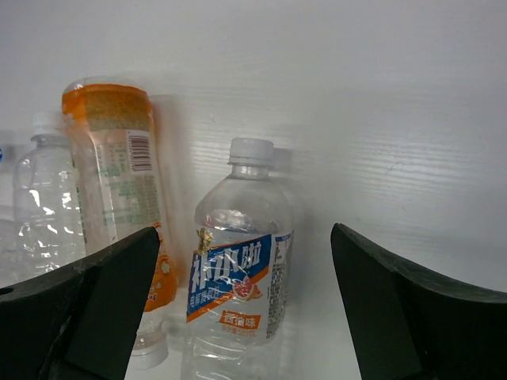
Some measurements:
Input: How much space is there between your fingertips and the cap located at (254, 152)? [mm]
Output: The cap located at (254, 152) sits 69 mm from the gripper's fingertips.
Input: At what distance from the camera does the bottle located at (243, 217) appear? [mm]
Output: Seen from the camera, the bottle located at (243, 217) lies at a depth of 191 mm.
